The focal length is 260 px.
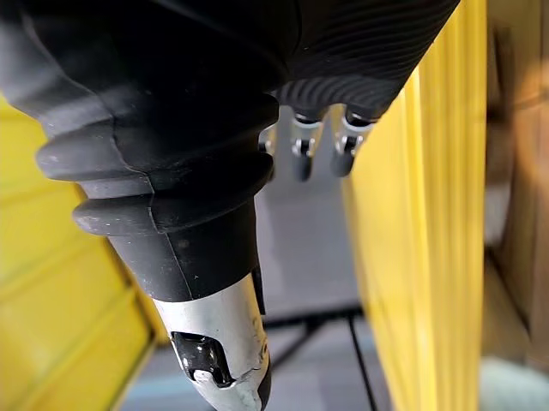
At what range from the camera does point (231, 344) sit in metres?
0.088

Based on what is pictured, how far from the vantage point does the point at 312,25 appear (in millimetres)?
67

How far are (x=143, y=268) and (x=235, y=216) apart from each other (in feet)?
0.100

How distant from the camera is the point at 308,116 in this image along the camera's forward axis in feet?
0.484

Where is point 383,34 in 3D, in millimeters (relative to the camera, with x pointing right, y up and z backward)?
(35, 54, -78)

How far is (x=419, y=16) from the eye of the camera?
78mm

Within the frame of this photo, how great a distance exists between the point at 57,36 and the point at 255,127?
3.9cm

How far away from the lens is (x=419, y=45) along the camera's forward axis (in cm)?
8.4

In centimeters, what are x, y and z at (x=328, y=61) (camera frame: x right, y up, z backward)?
(2.0, 5.1, -8.6)

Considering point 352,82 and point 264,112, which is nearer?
point 264,112

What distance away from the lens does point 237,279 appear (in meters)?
0.084

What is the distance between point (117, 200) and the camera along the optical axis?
0.064m

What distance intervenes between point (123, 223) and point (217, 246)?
2.4 centimetres

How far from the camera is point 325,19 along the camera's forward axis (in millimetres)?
68

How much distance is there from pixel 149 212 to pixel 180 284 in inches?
1.02

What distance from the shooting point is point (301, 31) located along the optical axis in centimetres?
6.7

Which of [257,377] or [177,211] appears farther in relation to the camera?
[257,377]

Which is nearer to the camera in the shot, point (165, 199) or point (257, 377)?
point (165, 199)

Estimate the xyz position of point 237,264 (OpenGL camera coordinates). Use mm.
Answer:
(-10, -16, -81)
